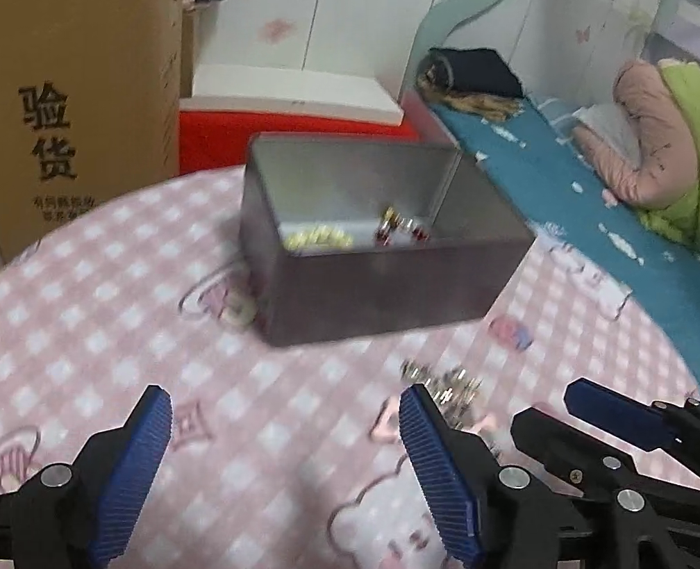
**Question:** How far away from the viewer does the spot at (144, 287) sit?
**Answer:** 22.0 cm

**Question:** How far away from the viewer does the spot at (364, 30) sit?
**Answer:** 133.1 cm

**Question:** How far away from the viewer does the spot at (279, 372) sit?
**Answer:** 20.8 cm

**Question:** How far away from the viewer does the spot at (42, 242) sit?
**Answer:** 22.1 cm

**Question:** How far away from the viewer does the spot at (140, 335) sit?
**Answer:** 20.0 cm

**Question:** How far away from the viewer does the spot at (563, 373) sit?
**Answer:** 25.3 cm

**Question:** The spot at (563, 373) is how far from the spot at (279, 372)?
**Answer:** 18.2 cm

